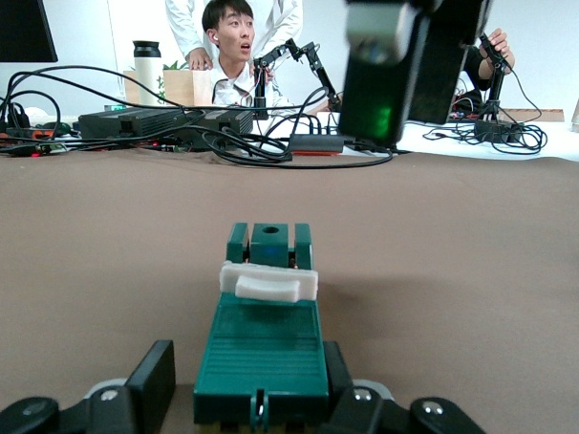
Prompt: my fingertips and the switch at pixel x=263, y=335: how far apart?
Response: Distance is 1.3 inches.

